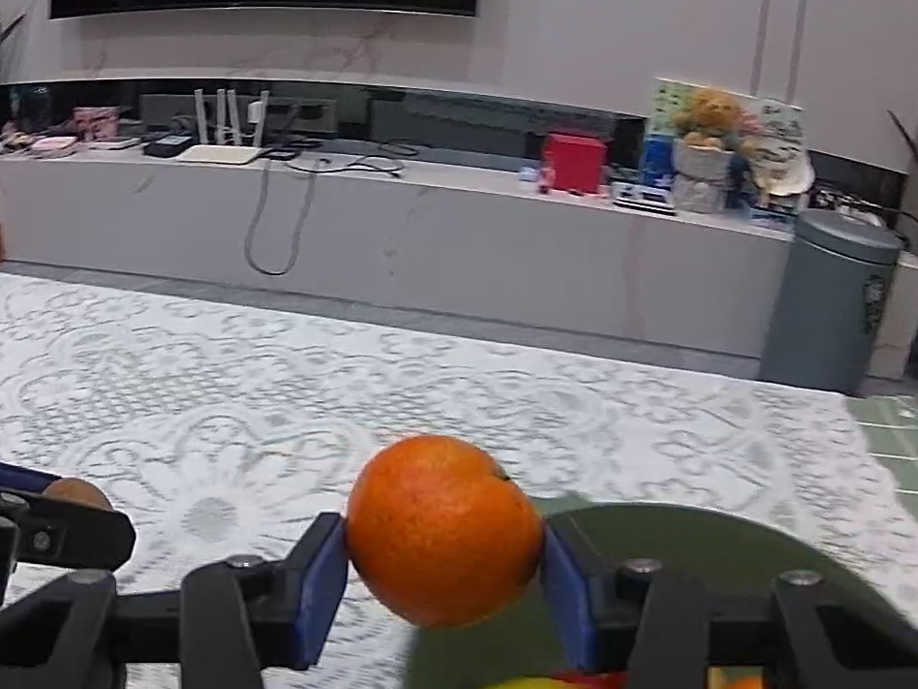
Query: Estimate how far the green bowl @ [739, 556] lies from the grey bin @ [841, 264] in the physical scene. Round it.
Result: Estimated: 50 inches.
Query: I'd like the distance from the camera to the green bowl. Round it.
Result: Approximately 11 inches.
